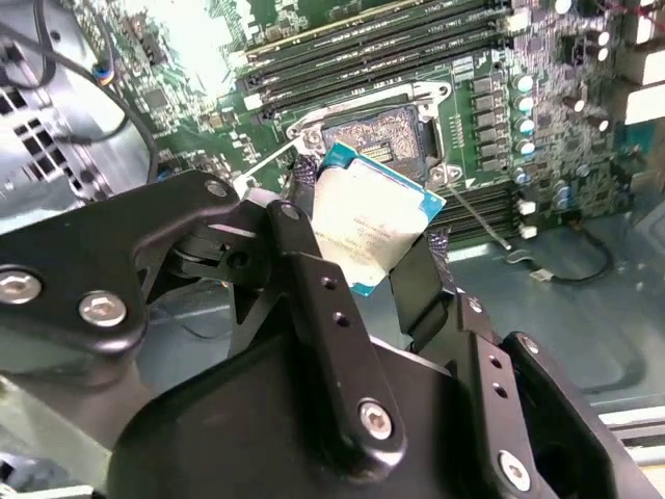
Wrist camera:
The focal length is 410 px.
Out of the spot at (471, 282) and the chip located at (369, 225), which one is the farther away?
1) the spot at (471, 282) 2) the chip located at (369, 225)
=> 1)
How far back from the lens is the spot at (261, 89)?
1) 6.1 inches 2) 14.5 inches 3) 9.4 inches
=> 3)
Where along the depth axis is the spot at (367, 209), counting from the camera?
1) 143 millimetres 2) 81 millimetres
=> 1)
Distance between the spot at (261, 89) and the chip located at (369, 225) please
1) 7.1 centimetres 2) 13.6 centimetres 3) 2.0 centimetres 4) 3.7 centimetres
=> 2)
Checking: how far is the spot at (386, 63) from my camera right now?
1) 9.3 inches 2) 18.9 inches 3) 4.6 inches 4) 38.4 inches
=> 1)
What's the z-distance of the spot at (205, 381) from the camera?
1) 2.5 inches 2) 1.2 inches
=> 1)
